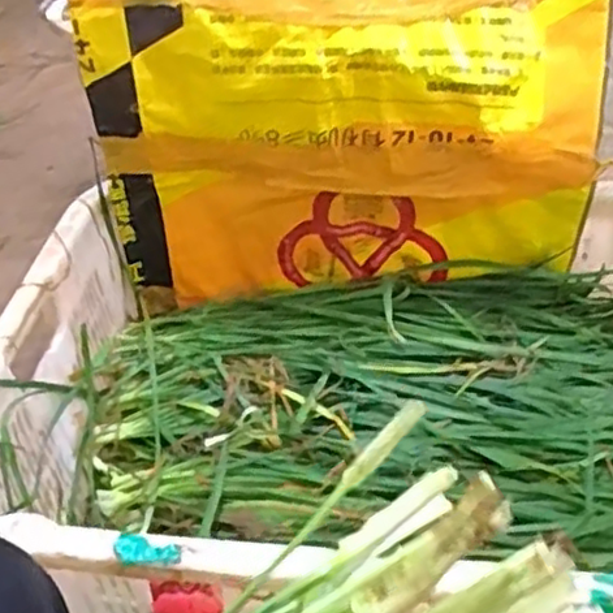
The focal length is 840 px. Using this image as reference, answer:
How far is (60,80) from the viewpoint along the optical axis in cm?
208.4

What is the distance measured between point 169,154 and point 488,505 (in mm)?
675

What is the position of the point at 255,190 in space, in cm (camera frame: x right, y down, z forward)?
(-5.4, -12.2, 88.8)

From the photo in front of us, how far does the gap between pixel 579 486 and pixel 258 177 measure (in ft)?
1.428

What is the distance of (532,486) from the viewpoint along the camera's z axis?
2.476 ft

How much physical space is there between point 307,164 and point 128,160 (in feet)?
0.611

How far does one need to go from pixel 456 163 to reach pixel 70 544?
0.511 metres

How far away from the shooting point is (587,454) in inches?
30.47

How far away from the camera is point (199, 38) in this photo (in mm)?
779

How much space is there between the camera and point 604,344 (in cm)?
89.3

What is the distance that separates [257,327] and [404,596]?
687 mm

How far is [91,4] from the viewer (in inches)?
30.18

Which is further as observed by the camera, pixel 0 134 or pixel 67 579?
pixel 0 134

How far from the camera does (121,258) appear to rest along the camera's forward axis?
974 mm

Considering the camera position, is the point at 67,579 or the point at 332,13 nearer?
the point at 67,579

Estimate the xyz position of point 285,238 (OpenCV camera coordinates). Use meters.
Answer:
(-0.023, -0.076, 0.937)

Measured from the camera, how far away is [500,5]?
79.2cm

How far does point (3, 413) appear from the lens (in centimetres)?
71.9

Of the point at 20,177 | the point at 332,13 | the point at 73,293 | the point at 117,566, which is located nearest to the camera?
the point at 117,566

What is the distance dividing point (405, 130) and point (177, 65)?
0.226 metres

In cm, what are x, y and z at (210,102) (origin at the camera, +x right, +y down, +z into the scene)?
(-9.3, -19.7, 81.2)

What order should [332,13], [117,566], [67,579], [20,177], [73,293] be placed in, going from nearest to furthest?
[117,566] < [67,579] < [332,13] < [73,293] < [20,177]
